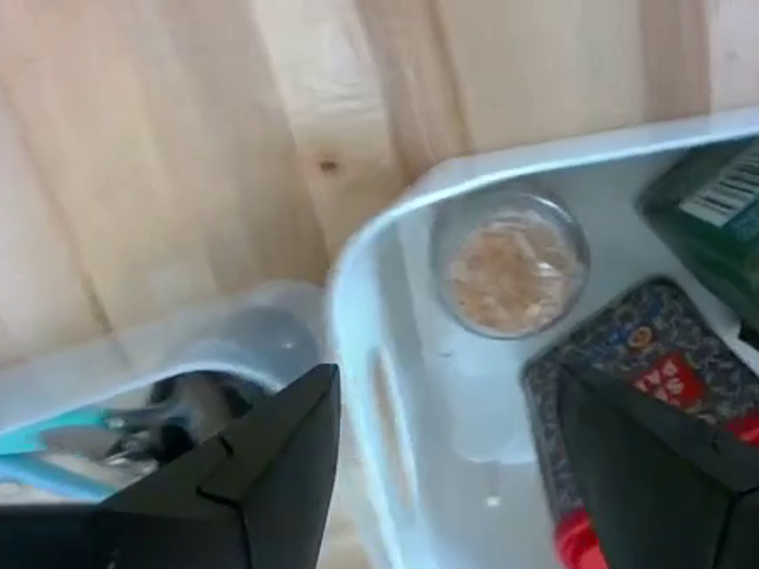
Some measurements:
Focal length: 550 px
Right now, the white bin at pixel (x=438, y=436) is 108 mm from the gripper tips.
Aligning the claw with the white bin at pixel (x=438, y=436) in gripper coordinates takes 1 mm to the right and 68 mm down.
